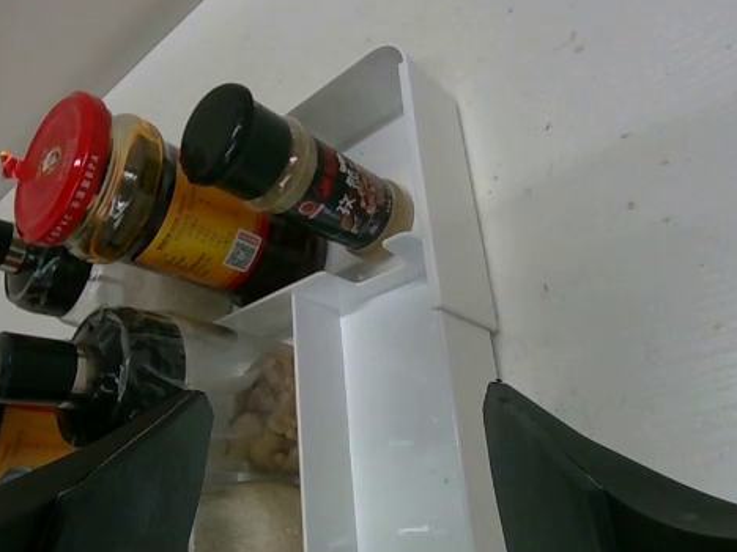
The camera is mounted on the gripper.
In this image, the depth of the point at column 161, row 145 is roughly 26.6 cm.
Of the point at column 5, row 184 and the point at column 111, row 376, the camera is closer to the point at column 111, row 376.
Relative to the camera, the point at column 329, row 510 sits at a depth of 25.7 cm.
Looking through the camera, the point at column 329, row 345 is about 29.7 cm away.
Given the point at column 241, row 332 and the point at column 315, row 195, the farther one from the lens is the point at column 241, row 332.
